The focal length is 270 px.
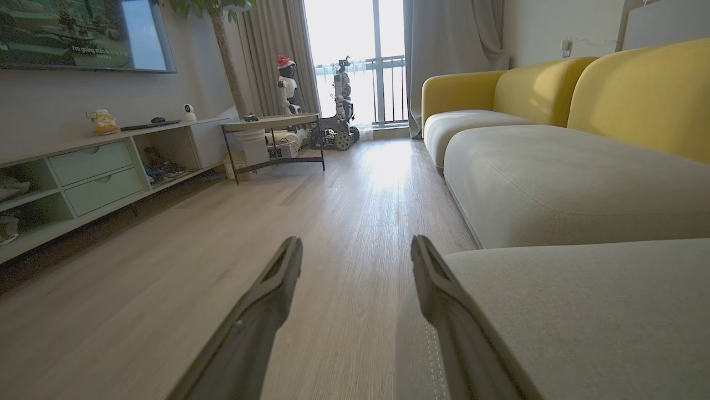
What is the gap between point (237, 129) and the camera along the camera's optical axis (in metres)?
2.081

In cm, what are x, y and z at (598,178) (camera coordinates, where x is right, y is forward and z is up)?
(53.1, 58.4, 4.6)

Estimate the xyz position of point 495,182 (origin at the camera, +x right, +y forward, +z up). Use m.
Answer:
(0.397, 0.767, 0.048)

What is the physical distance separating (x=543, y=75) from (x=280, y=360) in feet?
6.227

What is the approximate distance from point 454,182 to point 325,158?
1768 millimetres

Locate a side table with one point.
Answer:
(272, 121)

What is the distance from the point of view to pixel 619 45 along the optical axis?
1378 millimetres

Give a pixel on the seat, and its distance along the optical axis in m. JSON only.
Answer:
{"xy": [582, 311], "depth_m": 0.254}

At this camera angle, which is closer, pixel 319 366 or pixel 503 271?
pixel 503 271

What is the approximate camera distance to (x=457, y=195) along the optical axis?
1.188 m

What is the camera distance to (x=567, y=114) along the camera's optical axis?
1.411 meters

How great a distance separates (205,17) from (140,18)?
850 mm

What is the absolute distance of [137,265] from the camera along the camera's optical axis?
1.150 m

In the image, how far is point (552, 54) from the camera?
2029 millimetres

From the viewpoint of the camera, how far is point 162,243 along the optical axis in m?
1.327

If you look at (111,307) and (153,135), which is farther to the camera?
(153,135)

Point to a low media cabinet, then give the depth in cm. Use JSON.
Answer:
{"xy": [100, 166], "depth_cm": 138.3}

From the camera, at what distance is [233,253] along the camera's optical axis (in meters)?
1.162

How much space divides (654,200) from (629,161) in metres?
0.245

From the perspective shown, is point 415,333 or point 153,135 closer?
point 415,333
